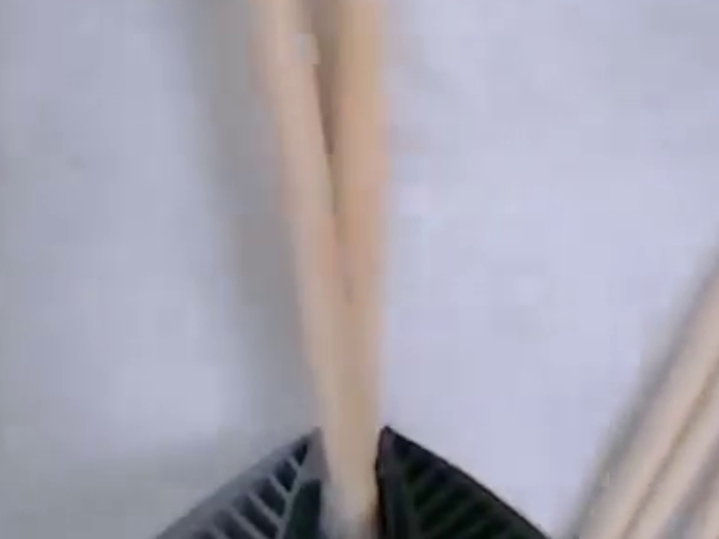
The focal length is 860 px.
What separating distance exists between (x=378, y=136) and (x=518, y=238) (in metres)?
0.027

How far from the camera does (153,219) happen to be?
0.126 meters

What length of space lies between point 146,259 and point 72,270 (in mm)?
11

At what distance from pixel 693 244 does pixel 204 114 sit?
74mm

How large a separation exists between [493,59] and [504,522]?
60mm

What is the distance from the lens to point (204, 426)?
0.484ft

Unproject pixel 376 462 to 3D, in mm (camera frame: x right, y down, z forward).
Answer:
(3, 29, 130)

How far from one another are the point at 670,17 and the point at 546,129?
0.068 feet

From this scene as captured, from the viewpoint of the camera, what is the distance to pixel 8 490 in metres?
0.152

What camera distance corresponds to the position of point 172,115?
0.117m

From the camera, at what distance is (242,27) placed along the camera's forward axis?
0.362 ft

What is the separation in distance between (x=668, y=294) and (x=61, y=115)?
93 millimetres

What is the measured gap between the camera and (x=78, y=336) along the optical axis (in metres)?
0.137

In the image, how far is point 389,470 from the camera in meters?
0.123

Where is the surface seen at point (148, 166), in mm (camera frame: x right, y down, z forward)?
(-29, -14, 121)

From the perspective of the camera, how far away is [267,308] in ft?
0.443

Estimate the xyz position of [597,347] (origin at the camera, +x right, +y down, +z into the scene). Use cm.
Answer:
(3.9, 1.3, 13.8)

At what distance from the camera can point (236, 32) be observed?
0.364 feet
